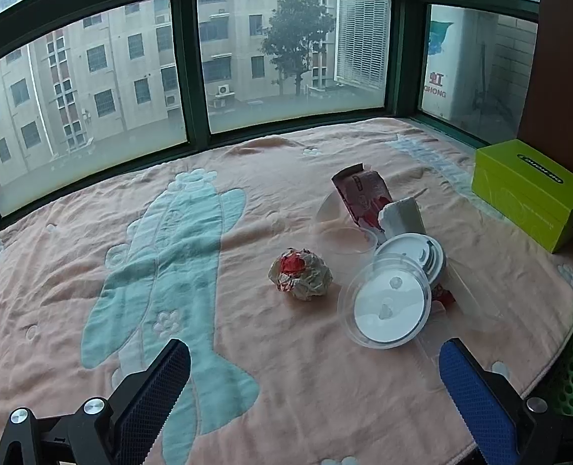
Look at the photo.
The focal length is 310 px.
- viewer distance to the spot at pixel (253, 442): 20.9 centimetres
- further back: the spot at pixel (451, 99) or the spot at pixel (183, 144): the spot at pixel (451, 99)
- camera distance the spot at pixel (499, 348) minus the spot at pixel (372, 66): -57.1 centimetres
